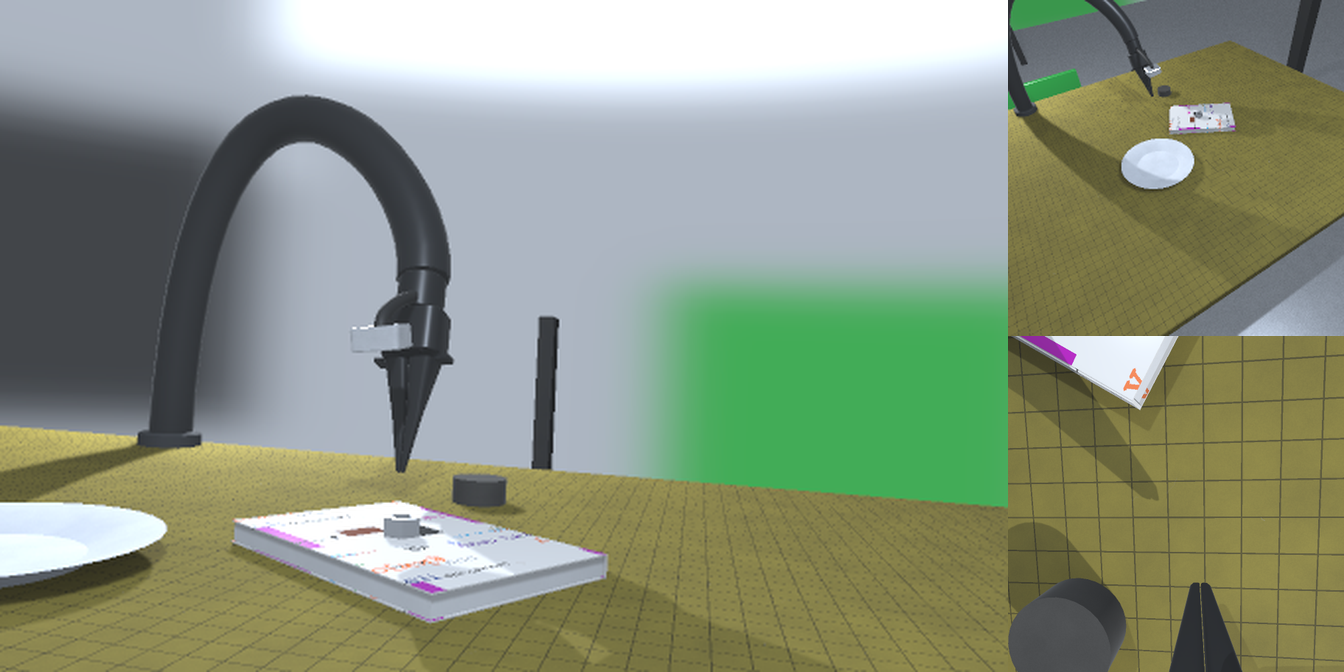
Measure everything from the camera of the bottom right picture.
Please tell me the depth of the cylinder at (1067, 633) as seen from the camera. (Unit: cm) Around 14.2 centimetres
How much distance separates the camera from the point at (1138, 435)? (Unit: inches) Around 6.0 inches
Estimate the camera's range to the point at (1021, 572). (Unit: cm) Around 17.1 centimetres
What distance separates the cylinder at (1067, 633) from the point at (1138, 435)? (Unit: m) Around 0.111 metres
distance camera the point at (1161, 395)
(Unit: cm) Around 14.8 centimetres
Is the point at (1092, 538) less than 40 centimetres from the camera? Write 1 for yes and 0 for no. 1
